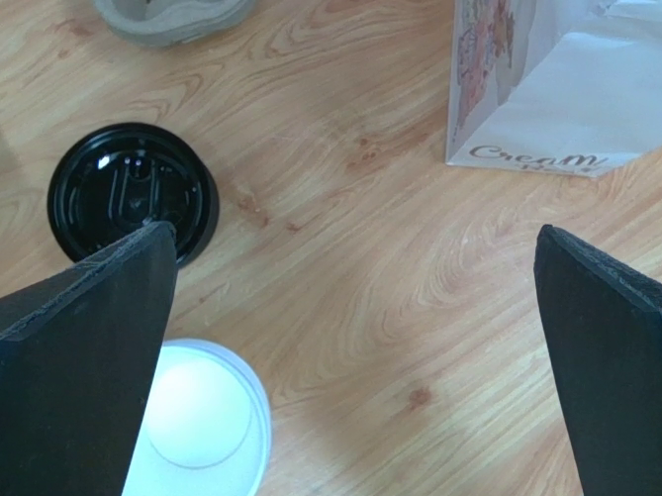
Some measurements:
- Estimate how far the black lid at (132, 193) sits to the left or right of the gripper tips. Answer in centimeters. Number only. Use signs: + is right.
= -12.8
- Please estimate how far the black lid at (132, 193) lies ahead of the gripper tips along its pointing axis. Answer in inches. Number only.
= 5.4
